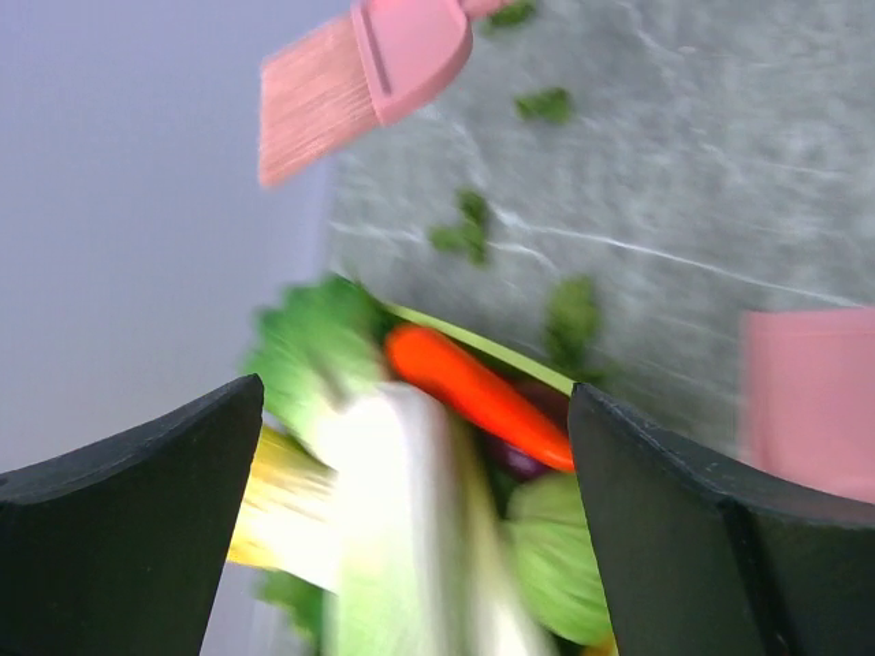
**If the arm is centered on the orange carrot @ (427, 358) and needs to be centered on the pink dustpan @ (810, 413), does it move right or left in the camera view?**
Right

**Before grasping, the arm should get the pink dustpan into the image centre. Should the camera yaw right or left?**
Right

